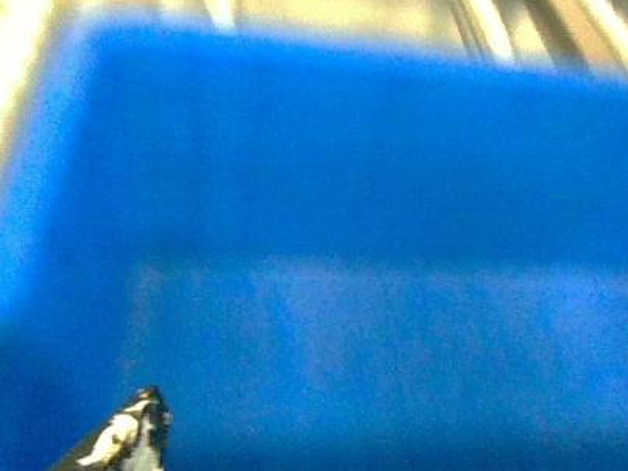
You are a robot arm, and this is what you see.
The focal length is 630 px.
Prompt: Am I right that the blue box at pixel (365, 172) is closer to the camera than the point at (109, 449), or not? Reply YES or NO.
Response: NO

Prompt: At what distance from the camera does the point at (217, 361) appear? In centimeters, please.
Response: 35.3 cm

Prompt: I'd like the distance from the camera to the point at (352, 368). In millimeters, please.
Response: 364 mm

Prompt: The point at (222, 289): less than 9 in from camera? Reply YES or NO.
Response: NO

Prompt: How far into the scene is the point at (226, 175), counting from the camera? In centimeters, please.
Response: 33.6 cm

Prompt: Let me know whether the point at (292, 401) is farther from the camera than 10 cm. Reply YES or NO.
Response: YES

